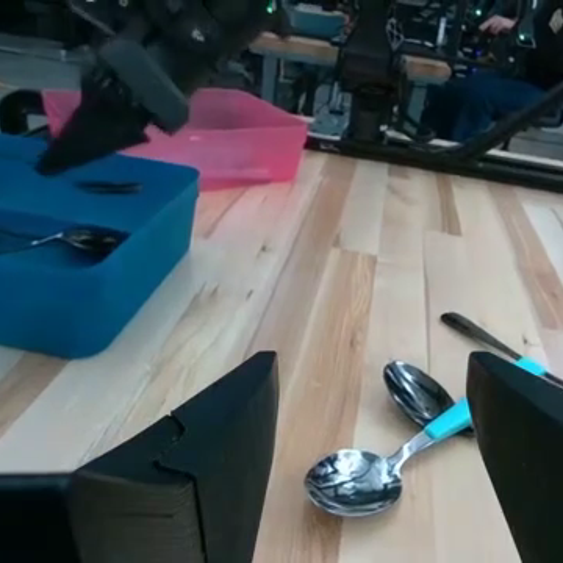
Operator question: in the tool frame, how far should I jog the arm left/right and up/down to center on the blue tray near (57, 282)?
Left 6.1 inches and down 1.3 inches.
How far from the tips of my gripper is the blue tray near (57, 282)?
Around 8.8 inches.
